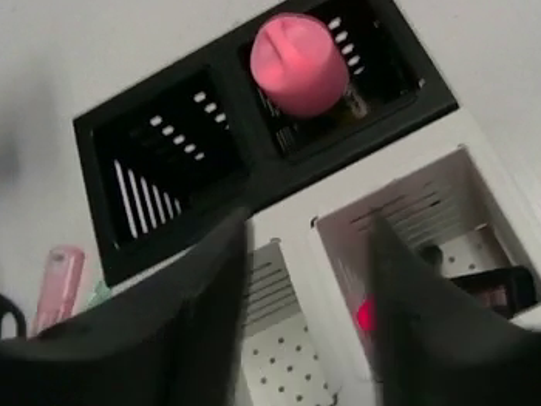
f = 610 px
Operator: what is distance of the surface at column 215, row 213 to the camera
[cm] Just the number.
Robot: 28.6
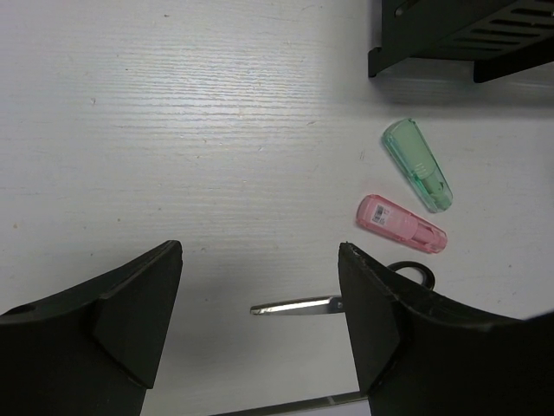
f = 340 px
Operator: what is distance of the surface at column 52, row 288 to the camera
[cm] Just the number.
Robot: 22.8
